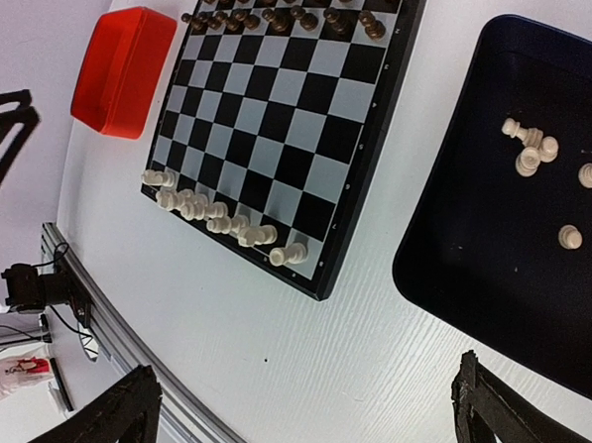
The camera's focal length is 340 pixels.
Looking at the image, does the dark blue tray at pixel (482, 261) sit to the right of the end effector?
Yes
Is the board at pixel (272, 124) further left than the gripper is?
Yes
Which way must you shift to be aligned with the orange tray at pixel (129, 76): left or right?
left
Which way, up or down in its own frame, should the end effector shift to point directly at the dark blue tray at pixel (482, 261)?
Move down.
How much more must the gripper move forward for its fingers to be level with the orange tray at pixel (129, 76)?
The orange tray at pixel (129, 76): 0.357 meters.
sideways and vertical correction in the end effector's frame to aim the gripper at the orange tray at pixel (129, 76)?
It's 0.223 meters to the left and 0.083 meters up.
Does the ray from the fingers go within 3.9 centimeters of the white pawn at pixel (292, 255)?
No
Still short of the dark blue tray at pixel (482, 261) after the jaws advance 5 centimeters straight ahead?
Yes
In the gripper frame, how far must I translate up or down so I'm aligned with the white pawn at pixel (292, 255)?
For the arm to point straight at the white pawn at pixel (292, 255), its up/down shift in the gripper's frame is 0.055 meters down.
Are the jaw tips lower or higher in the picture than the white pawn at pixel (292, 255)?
The jaw tips are lower in the picture.
